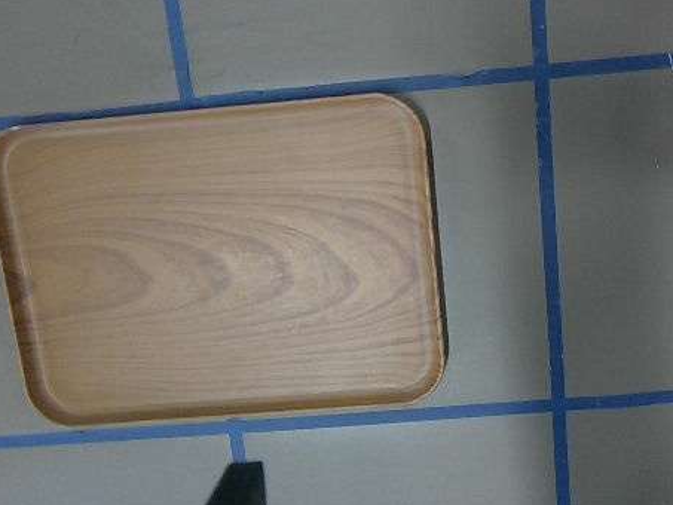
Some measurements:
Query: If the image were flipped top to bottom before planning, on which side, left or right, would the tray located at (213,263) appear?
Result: Left
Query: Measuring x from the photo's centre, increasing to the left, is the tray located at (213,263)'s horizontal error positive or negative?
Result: Positive
